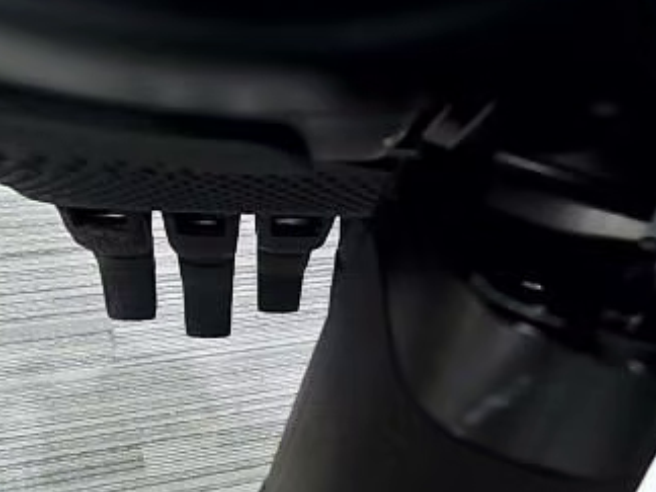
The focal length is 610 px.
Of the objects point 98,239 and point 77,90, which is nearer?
point 77,90

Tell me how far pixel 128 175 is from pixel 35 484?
59.2cm

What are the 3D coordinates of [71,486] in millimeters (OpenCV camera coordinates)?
(-250, 234, 557)

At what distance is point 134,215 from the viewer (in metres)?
0.109

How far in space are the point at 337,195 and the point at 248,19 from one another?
2.7cm

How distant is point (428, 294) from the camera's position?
0.059 metres

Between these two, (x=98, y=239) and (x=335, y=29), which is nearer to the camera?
(x=335, y=29)

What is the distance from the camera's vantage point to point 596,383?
0.056 meters

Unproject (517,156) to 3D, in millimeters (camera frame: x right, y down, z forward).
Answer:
(18, -8, 64)

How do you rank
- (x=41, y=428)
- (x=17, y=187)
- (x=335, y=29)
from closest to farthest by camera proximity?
(x=335, y=29), (x=17, y=187), (x=41, y=428)

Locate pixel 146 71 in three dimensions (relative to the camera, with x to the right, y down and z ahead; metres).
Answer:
(-0.017, -0.016, 0.058)

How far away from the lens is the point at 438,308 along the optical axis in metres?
0.059

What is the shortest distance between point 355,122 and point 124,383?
2.026 ft

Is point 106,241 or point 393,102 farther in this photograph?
point 106,241

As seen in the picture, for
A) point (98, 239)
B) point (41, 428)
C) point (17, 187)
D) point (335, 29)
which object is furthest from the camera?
point (41, 428)

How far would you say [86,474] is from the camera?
56.5 cm

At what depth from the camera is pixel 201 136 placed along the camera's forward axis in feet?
0.208

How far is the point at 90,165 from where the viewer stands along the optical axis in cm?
7.2

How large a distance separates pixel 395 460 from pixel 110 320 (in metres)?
0.642

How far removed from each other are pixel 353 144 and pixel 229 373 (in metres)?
0.612

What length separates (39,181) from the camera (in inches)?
3.07

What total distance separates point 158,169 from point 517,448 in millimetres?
50

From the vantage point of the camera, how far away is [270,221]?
0.123m
